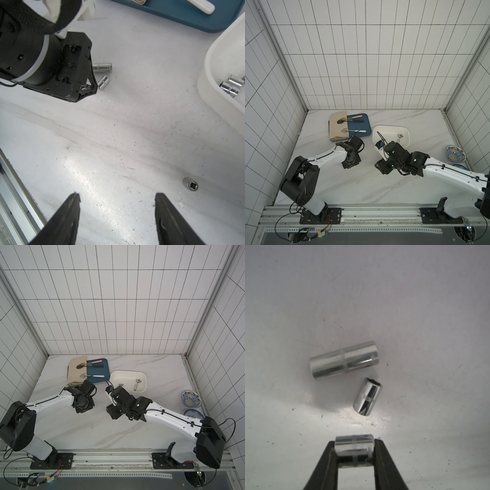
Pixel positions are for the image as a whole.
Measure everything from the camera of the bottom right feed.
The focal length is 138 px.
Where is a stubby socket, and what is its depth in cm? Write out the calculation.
Pixel: (368, 399)
Endpoints: (359, 414), (374, 380)
Apparent size = √((374 − 359)² + (414 − 380)²) = 37 px
Physical size ≈ 2.7 cm
Depth = focal length × physical size / apparent size = 138 × 2.7 / 37 = 10.1 cm
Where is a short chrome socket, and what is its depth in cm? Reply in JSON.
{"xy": [353, 442], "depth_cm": 7.9}
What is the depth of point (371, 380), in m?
0.108
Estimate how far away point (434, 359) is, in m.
0.113
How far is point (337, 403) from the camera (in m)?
0.116
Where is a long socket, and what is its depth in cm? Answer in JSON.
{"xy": [344, 360], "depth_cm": 9.7}
